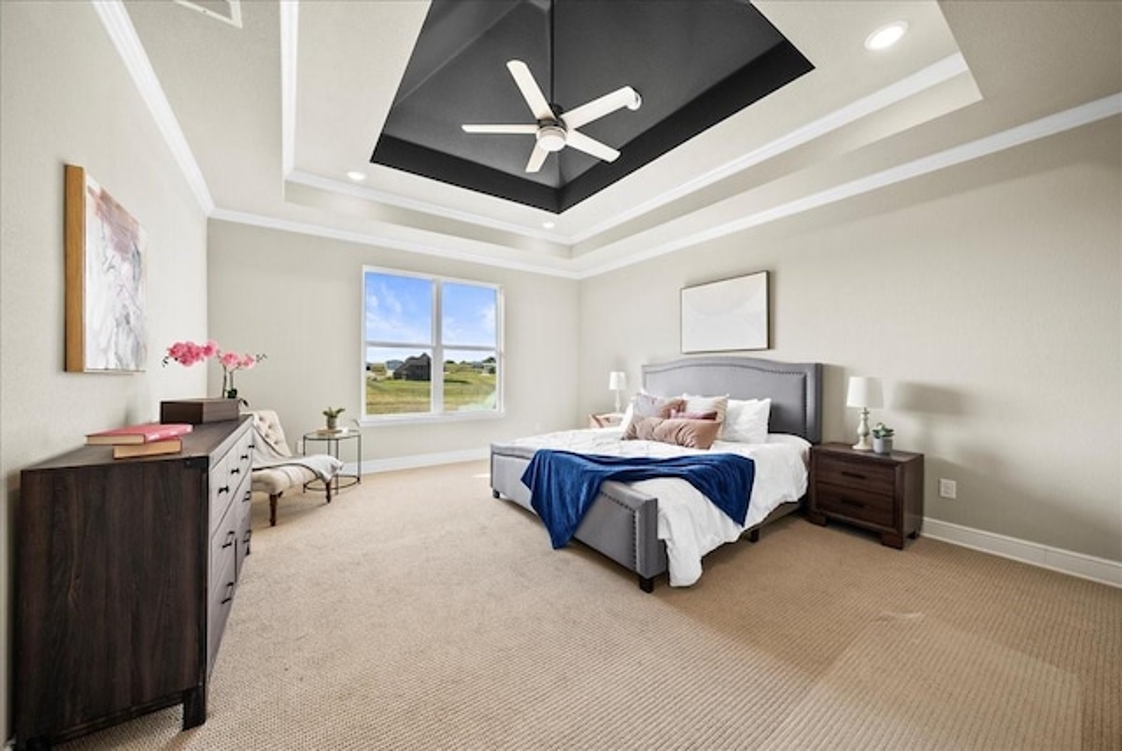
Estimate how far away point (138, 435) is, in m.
1.43
